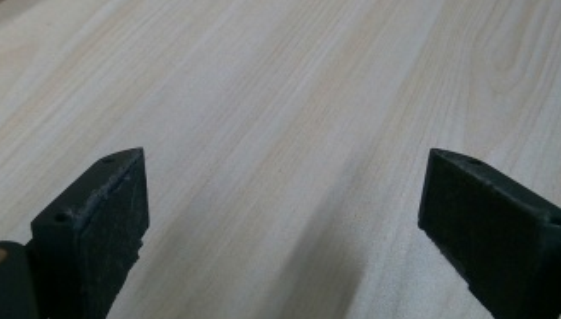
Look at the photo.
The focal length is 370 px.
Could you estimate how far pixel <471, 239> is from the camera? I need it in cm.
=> Roughly 8.2 cm.
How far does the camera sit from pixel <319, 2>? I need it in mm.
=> Around 170 mm.
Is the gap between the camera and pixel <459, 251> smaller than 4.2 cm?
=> no
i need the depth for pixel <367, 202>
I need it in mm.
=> 134 mm.
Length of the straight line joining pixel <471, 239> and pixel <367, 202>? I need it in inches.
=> Around 2.1 in, point to point.
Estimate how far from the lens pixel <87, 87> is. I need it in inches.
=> 5.2 in, roughly.
